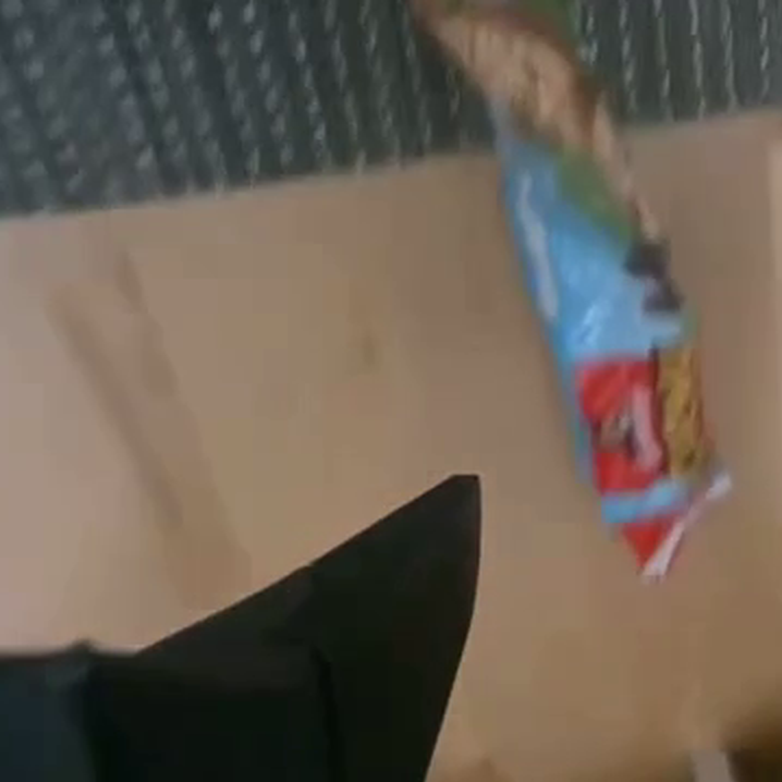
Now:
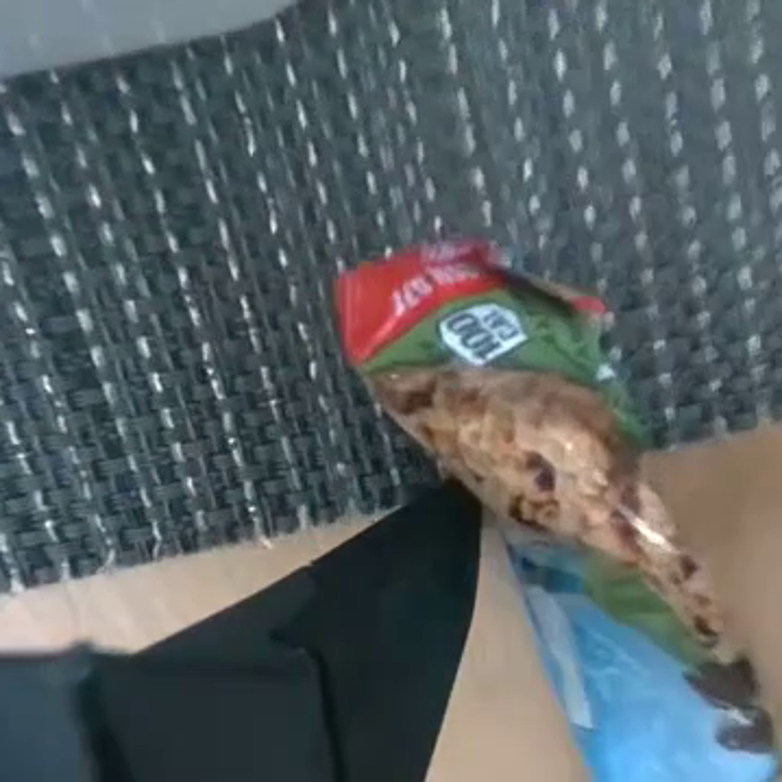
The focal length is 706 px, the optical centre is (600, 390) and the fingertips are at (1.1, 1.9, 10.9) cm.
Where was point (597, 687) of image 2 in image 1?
[563, 278]
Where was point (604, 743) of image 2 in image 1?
[566, 326]
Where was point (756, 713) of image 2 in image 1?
[669, 284]
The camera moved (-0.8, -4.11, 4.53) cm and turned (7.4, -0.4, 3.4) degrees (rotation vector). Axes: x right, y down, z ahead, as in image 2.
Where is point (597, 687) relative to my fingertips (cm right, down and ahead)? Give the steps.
Same point in image 1: (563, 278)
Lens distortion: small
Without the rotation = (563, 278) rotated by (-7.4, 0.4, -3.4) degrees = (565, 372)
Shift in y = 372 - 687 = -315 px
Pixels from centre = 372 - 390 = -18 px
Depth = (focal length * move down - pixels from centre * move ahead) / shift = (706 * (-4.11) - (-18) * 4.53) / (-315) = (-2901.66 - (-81.54)) / (-315) = -2820.12 / (-315) = 9.0 cm
Right of the camera = (x - centre x) * depth / focal length = (597 - 600) * 9.0 / 706 = 0.0 cm
Down from the camera = (y - centre y) * depth / focal length = (687 - 390) * 9.0 / 706 = 3.8 cm
Offset = (right, down, depth) - fingertips = (0.0, 3.8, 9.0) - (1.1, 1.9, 10.9) = (-1.1, 1.9, -1.9) cm
Between the fingers? maybe
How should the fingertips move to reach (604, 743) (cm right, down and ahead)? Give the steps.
Same point in image 1: (566, 326)
Lens distortion: small
Without the rotation = (566, 326) rotated by (-7.4, 0.4, -3.4) degrees = (570, 419)
Shift in y = 419 - 743 = -324 px
Pixels from centre = 419 - 390 = 29 px
Depth = (focal length * move down - pixels from centre * move ahead) / shift = (706 * (-4.11) - 29 * 4.53) / (-324) = (-2901.66 - 131.37) / (-324) = -3033.03 / (-324) = 9.4 cm
Right of the camera = (x - centre x) * depth / focal length = (604 - 600) * 9.4 / 706 = 0.1 cm
Down from the camera = (y - centre y) * depth / focal length = (743 - 390) * 9.4 / 706 = 4.7 cm
Offset = (right, down, depth) - fingertips = (0.1, 4.7, 9.4) - (1.1, 1.9, 10.9) = (-1.0, 2.8, -1.5) cm
Between the fingers? no
